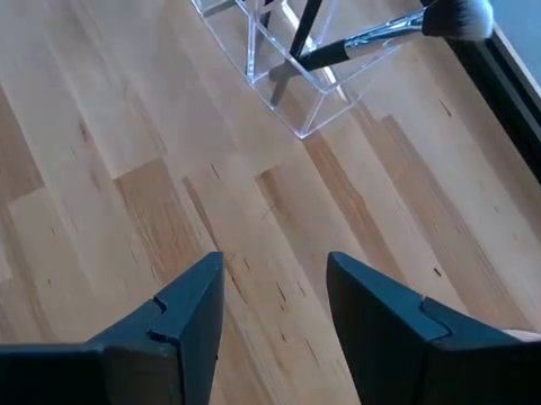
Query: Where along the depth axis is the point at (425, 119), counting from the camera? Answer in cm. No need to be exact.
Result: 28 cm
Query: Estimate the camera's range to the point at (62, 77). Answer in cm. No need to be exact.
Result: 26 cm
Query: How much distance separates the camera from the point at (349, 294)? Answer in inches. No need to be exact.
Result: 4 in
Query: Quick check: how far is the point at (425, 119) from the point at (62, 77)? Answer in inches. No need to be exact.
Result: 11 in
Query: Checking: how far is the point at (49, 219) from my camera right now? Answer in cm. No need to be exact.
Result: 25 cm
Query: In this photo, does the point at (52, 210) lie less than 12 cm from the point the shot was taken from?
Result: nope
